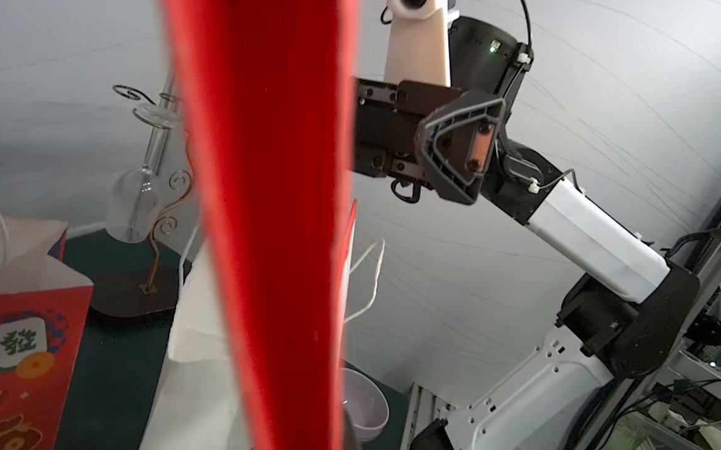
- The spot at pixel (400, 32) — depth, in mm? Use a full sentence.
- The distance from the camera to the spot at pixel (400, 32) is 290 millimeters.
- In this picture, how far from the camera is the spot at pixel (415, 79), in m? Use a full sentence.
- The spot at pixel (415, 79) is at a depth of 0.30 meters.
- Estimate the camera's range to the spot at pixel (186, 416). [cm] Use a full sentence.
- The distance between the lens and the spot at pixel (186, 416) is 33 centimeters.
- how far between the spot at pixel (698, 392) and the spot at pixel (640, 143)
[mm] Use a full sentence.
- The 3D distance between the spot at pixel (698, 392) and the spot at pixel (640, 143) comes to 371 millimeters.
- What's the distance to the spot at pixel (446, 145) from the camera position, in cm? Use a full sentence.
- The camera sees the spot at pixel (446, 145) at a depth of 28 centimeters.
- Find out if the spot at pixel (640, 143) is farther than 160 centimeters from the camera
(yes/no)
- No
